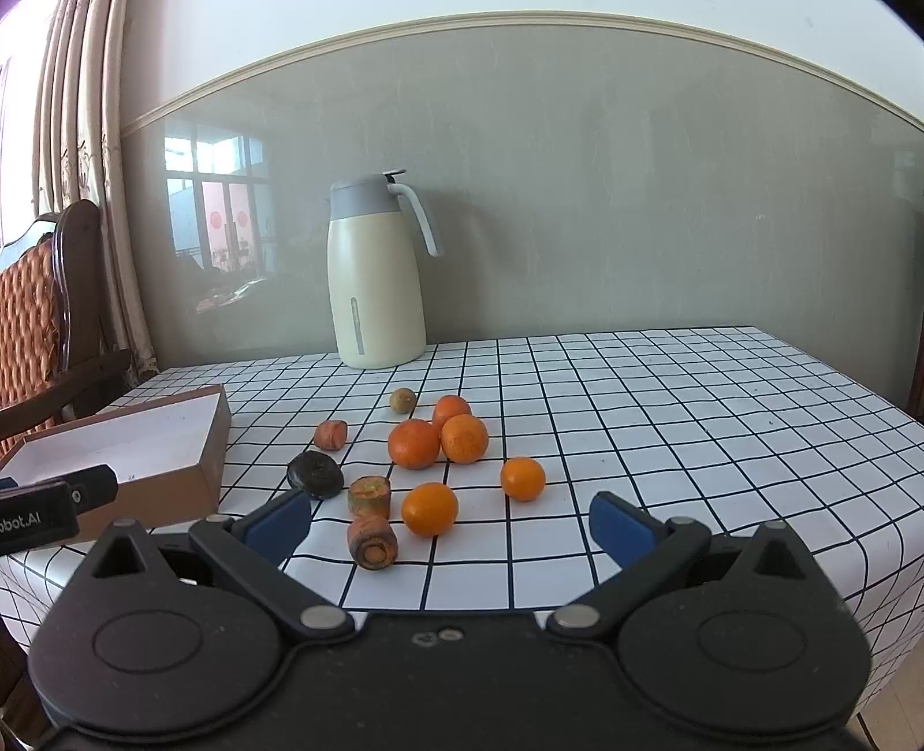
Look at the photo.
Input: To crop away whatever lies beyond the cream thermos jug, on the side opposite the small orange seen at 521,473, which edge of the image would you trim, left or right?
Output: Left
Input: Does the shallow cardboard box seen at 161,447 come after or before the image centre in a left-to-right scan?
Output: Before
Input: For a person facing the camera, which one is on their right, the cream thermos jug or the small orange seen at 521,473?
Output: The cream thermos jug
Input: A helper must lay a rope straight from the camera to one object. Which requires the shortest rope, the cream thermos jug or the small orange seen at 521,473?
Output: The small orange
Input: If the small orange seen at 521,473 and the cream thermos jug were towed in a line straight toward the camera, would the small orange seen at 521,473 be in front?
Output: Yes
